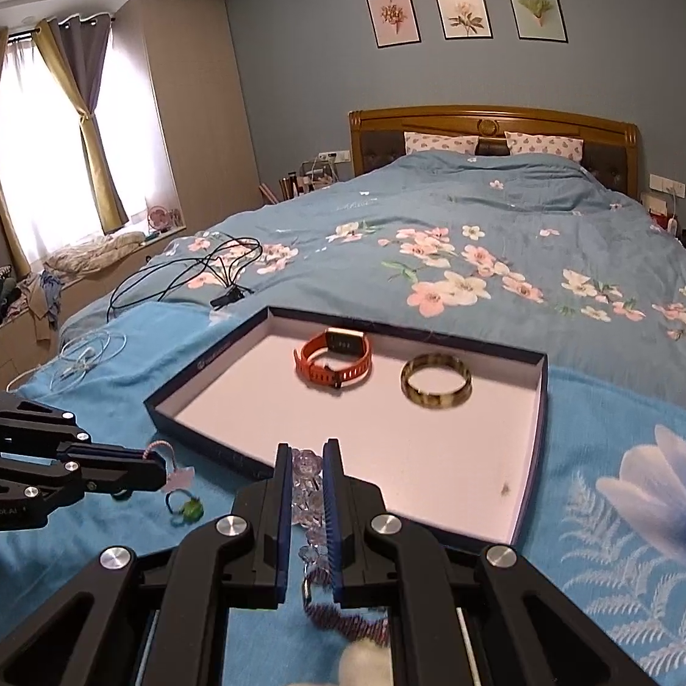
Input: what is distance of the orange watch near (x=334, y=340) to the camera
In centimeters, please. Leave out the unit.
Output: 36.6
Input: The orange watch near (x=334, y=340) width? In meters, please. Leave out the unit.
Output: 0.071
